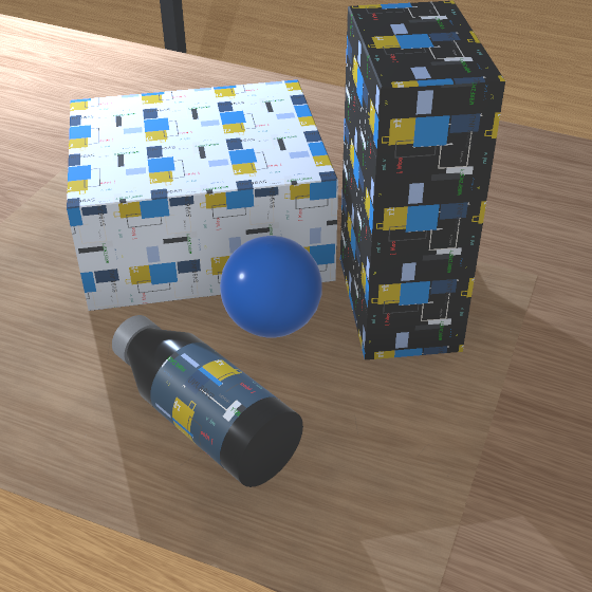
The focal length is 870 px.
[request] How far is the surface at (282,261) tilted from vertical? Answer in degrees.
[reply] 65°
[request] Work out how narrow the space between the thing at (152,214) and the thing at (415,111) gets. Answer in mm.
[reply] 7 mm
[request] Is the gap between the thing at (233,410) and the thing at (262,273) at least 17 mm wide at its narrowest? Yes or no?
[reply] Yes
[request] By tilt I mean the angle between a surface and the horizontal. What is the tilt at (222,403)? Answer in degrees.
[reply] 22°
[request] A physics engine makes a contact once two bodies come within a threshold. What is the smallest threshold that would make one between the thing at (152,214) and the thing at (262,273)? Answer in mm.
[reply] 4 mm
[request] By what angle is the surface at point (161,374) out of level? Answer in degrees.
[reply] 44°
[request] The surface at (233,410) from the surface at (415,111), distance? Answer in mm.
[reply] 185 mm
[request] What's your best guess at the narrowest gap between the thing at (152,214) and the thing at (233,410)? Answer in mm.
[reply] 50 mm
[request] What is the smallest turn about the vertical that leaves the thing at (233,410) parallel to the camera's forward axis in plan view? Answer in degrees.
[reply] 44°
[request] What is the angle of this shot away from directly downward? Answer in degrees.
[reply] 50°
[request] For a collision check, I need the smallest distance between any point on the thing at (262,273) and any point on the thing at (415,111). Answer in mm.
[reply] 23 mm
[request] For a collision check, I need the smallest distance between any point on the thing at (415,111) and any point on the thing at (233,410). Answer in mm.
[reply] 82 mm
